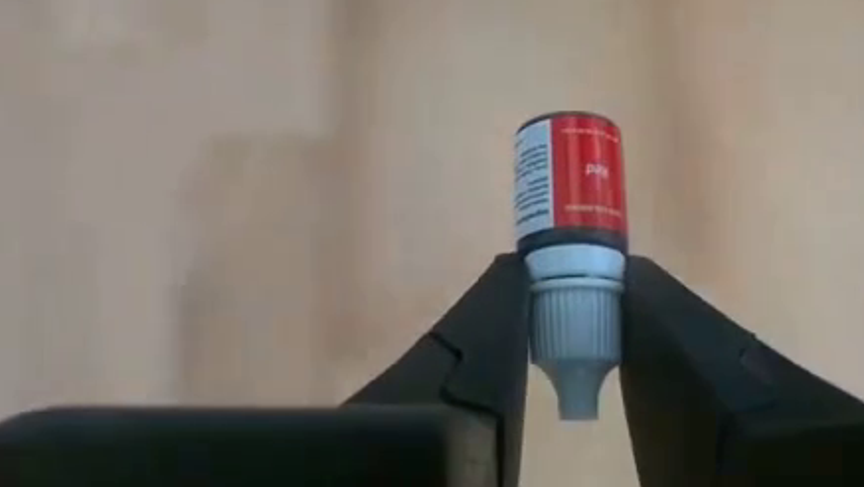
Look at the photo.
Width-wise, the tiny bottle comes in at 0.6 inches.
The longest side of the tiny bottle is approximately 1.9 inches.
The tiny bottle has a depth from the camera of 4.0 inches.
